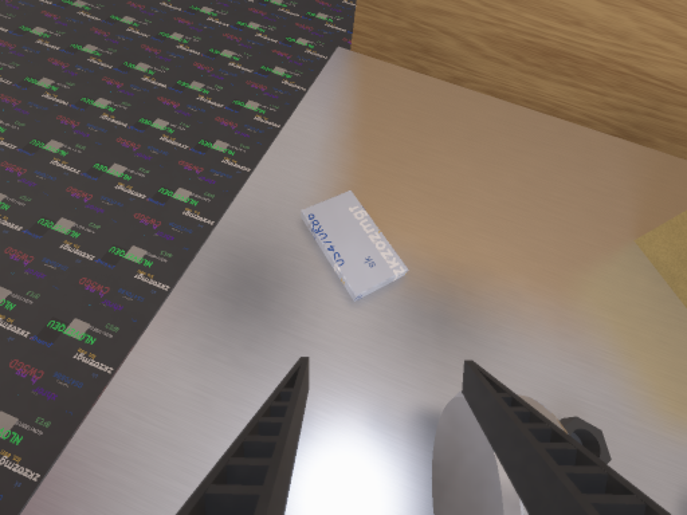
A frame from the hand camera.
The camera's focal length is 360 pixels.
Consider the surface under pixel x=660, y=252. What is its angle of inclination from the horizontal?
Approx. 78 deg
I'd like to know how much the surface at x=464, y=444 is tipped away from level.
Approx. 90 deg
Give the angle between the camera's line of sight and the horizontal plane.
Approx. 61 deg
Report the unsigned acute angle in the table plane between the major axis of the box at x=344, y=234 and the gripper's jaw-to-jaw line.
Approx. 58 deg
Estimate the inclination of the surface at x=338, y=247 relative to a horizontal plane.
Approx. 0 deg
